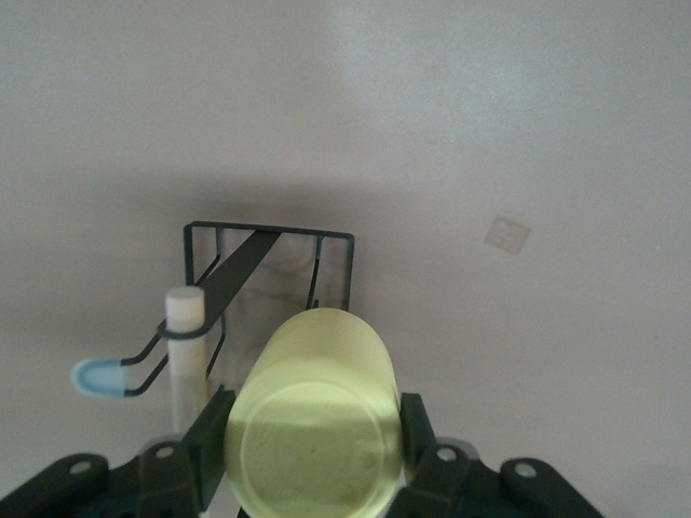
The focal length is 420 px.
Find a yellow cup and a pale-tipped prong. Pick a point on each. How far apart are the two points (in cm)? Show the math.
Yellow cup: at (313, 432), depth ~ 13.0 cm
Pale-tipped prong: at (99, 379), depth ~ 22.6 cm
Offset in the image plane ~ 12.5 cm
Depth offset = 22.6 - 13.0 = 9.6 cm
Total distance = sqrt(offset in the image plane**2 + depth offset**2) = sqrt(12.5**2 + 9.6**2) = 15.8 cm
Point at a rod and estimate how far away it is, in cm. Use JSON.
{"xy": [186, 323], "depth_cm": 18.4}
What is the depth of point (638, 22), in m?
0.273
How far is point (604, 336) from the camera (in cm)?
33.8
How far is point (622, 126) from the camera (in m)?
0.292
